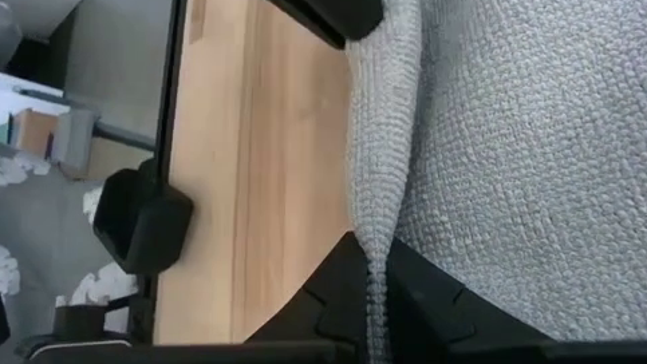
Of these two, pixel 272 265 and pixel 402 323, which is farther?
pixel 272 265

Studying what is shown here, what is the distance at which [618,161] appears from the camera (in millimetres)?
91

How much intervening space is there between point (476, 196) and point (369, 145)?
0.100 feet

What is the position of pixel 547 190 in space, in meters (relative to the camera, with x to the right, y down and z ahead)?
(0.052, 0.002, 0.099)

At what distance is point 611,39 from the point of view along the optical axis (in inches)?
3.78

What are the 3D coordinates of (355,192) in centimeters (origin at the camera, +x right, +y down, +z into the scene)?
(0.8, 0.2, 11.0)

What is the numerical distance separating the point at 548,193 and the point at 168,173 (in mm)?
212

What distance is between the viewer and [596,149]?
0.094 m

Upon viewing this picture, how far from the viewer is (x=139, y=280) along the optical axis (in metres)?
0.245

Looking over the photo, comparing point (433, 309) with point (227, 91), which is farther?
point (227, 91)

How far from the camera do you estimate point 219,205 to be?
21.2 cm

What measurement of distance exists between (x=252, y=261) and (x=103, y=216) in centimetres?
9.9

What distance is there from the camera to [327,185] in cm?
16.4

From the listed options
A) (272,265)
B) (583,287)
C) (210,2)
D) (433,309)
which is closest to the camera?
(433,309)

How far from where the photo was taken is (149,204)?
0.216 m

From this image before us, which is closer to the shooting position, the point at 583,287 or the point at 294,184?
the point at 583,287

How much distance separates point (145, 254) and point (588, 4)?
0.205 metres

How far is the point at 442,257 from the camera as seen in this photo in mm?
114

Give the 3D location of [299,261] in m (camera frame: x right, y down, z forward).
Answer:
(-0.009, 0.030, 0.166)

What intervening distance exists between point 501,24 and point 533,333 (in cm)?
8.5

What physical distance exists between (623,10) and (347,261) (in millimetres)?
84

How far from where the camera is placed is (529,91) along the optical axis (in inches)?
4.17

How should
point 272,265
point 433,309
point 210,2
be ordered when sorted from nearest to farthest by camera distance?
point 433,309 → point 272,265 → point 210,2
